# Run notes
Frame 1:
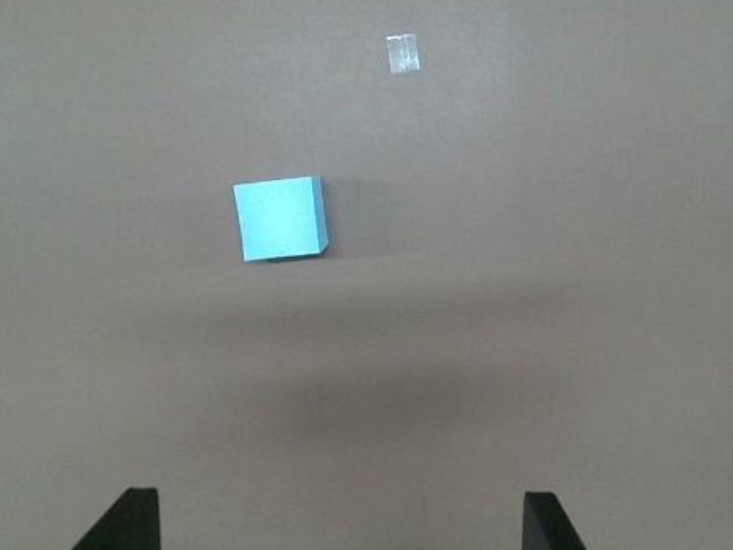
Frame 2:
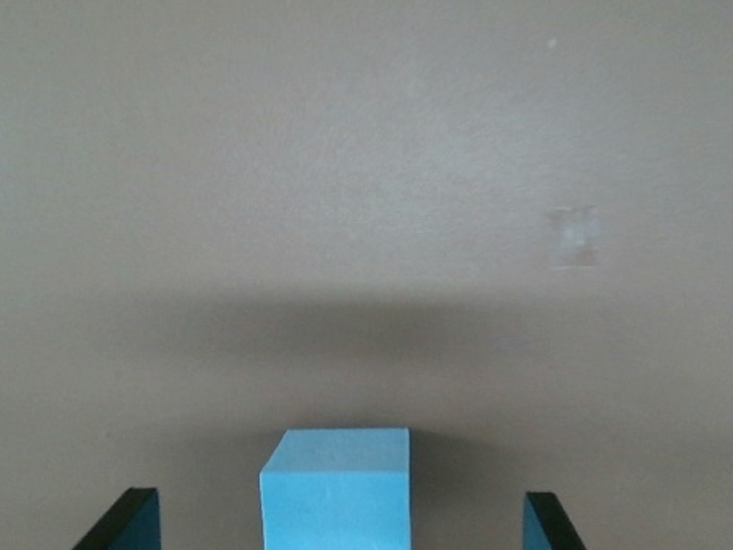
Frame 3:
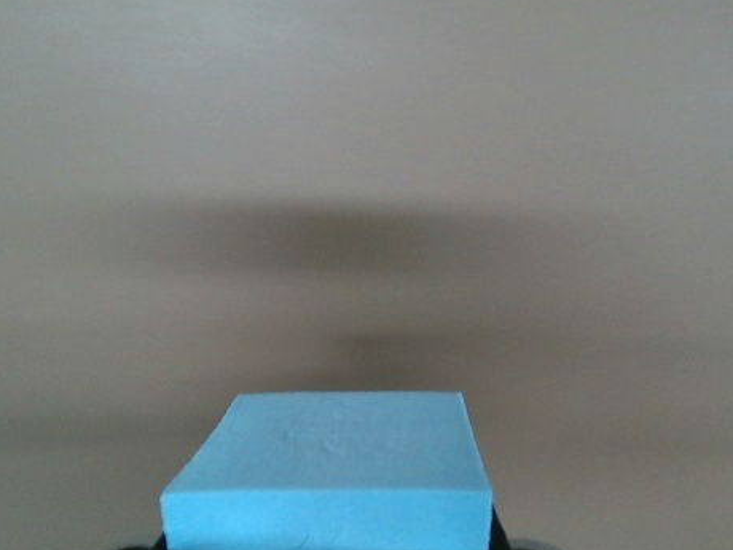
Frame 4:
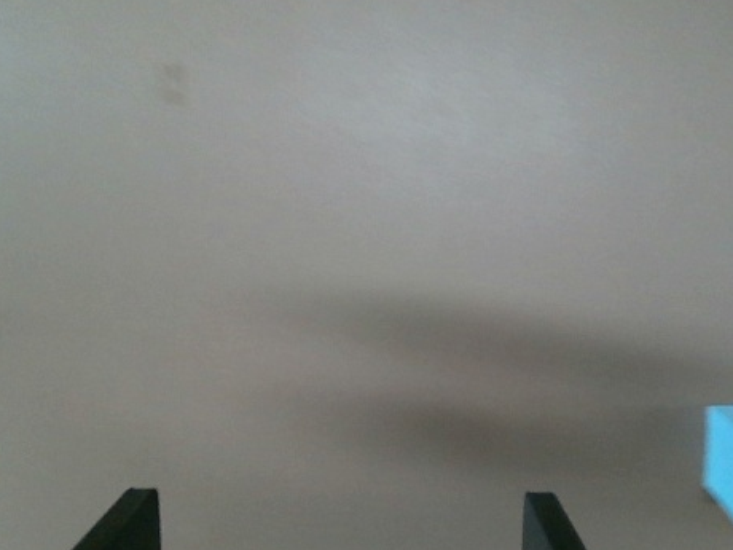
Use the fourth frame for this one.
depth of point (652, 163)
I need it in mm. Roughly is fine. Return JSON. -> {"value_mm": 406}
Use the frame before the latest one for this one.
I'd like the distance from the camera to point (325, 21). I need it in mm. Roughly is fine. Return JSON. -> {"value_mm": 256}
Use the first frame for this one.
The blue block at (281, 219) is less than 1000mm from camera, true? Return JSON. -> {"value": true}
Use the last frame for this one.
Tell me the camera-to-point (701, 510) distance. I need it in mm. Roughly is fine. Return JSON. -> {"value_mm": 438}
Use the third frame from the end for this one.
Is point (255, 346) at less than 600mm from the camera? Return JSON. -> {"value": true}
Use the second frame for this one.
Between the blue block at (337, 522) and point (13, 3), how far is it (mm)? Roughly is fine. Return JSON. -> {"value_mm": 288}
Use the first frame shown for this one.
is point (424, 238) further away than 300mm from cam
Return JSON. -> {"value": true}
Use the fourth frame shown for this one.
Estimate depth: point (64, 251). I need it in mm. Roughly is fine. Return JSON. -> {"value_mm": 484}
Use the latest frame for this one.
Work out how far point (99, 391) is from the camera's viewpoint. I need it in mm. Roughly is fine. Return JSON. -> {"value_mm": 498}
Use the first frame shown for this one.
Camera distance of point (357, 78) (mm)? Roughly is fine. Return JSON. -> {"value_mm": 509}
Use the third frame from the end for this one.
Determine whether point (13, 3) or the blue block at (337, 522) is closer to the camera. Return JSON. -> {"value": "blue block at (337, 522)"}
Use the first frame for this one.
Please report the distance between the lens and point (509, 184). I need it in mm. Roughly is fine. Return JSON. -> {"value_mm": 522}
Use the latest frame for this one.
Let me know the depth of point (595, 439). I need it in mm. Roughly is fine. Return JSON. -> {"value_mm": 442}
